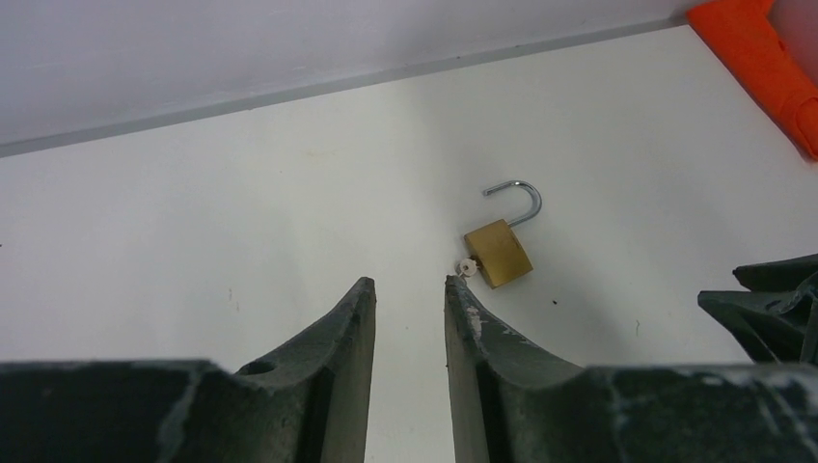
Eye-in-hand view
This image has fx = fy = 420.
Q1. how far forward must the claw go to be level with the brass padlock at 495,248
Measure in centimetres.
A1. 19.4 centimetres

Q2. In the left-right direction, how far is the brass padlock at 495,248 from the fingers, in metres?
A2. 0.090 metres to the right

